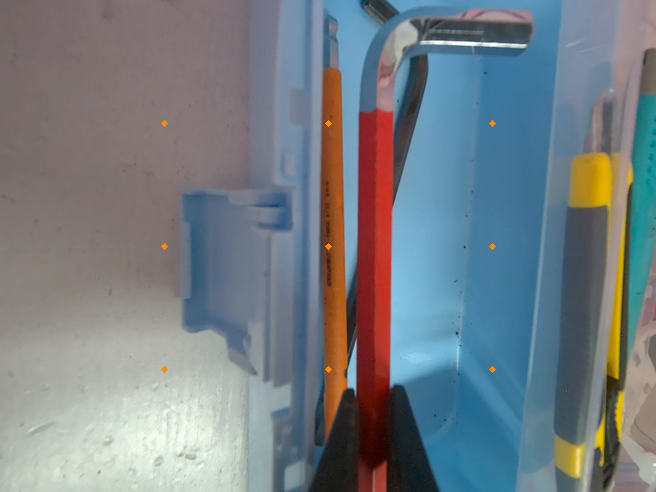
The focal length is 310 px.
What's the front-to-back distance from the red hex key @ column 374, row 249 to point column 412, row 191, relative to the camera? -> 0.083 metres
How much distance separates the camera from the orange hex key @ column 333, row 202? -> 0.136 metres
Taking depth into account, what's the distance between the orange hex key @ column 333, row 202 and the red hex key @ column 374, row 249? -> 0.055 metres
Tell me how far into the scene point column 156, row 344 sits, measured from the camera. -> 0.128 metres
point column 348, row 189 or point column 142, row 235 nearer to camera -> point column 142, row 235
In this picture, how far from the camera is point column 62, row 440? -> 0.120 metres
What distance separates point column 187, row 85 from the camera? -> 0.119 metres
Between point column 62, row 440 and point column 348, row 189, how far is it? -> 0.137 metres
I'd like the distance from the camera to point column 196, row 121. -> 0.121 metres
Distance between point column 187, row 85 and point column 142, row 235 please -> 0.054 metres
